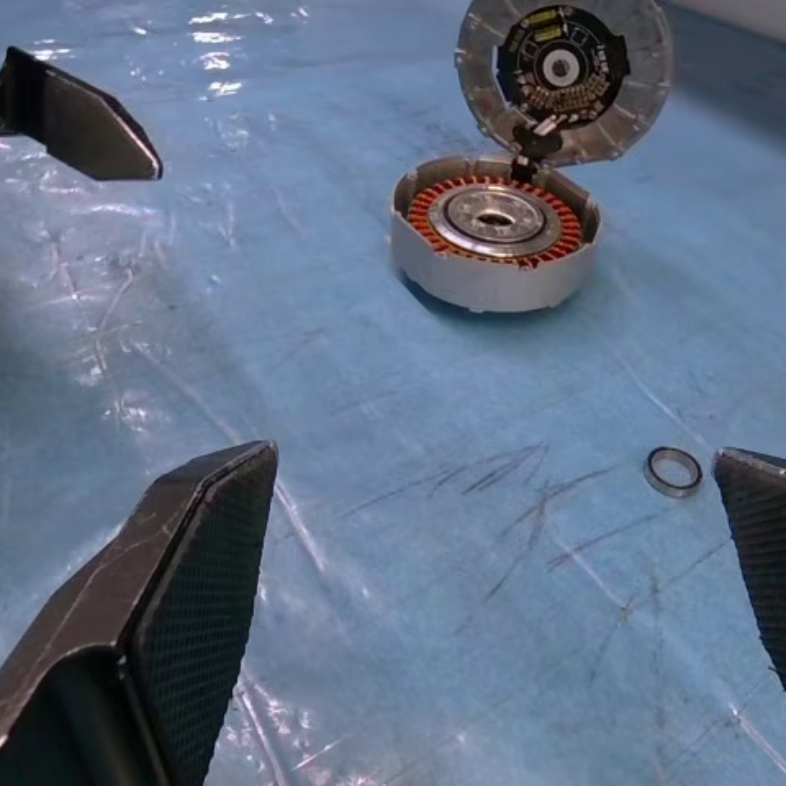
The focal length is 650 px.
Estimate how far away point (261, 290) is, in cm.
29.3
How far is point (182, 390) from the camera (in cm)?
24.6
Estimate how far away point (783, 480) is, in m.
0.086
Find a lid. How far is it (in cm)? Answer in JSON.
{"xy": [562, 81], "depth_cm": 28.8}
